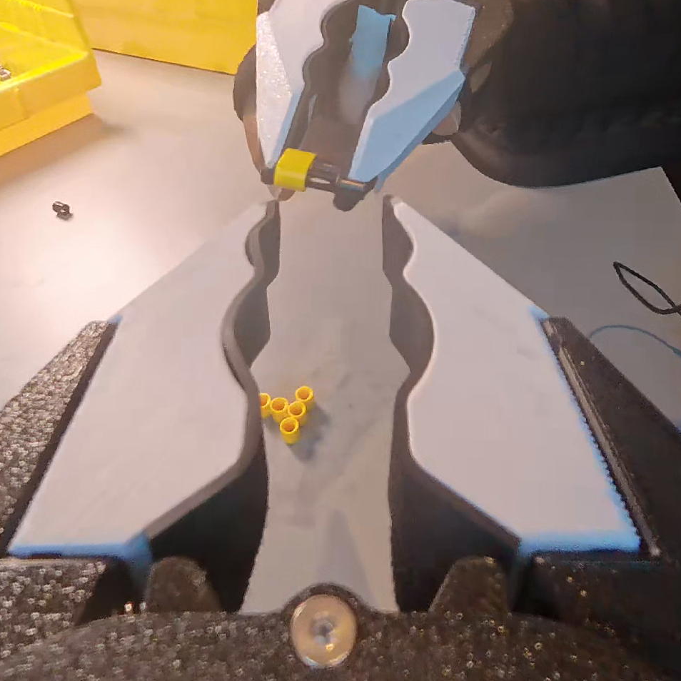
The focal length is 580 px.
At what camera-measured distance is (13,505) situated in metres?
0.070

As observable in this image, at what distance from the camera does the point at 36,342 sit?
290 mm

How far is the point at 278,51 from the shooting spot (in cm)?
16.4

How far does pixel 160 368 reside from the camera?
87mm

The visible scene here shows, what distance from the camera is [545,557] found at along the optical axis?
6.6 cm

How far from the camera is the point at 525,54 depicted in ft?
1.005

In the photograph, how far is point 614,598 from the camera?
6.3 cm

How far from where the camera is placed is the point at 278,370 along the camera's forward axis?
0.268m

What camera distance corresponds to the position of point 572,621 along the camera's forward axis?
6.1cm
